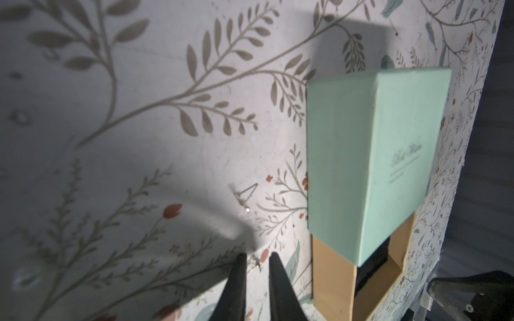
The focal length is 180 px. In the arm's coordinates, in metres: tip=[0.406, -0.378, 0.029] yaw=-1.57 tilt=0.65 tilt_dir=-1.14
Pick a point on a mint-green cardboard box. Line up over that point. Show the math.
Mint-green cardboard box: pixel (375, 111)
Going straight down, the gripper lands at: (251, 256)
Offset right in the picture ~ 0.034 m
Offset up in the picture ~ 0.072 m
Picture right, in the arm's axes = (cos(yaw), sin(yaw)) = (cos(-1.57), sin(-1.57)) = (0.001, -1.000)
Picture up, in the arm's axes = (-sin(yaw), cos(yaw)) = (1.000, 0.001)
Move = offset right * picture right + offset up * picture up = 0.034 * (0.001, -1.000) + 0.072 * (1.000, 0.001) = (0.072, -0.034) m
New position = tip + move = (0.406, -0.378) + (0.072, -0.034) = (0.478, -0.412) m
Length of the move = sqrt(0.072**2 + (-0.034)**2) = 0.080 m
Lined up to begin with (within 0.02 m)? 0.080 >= 0.02, so no
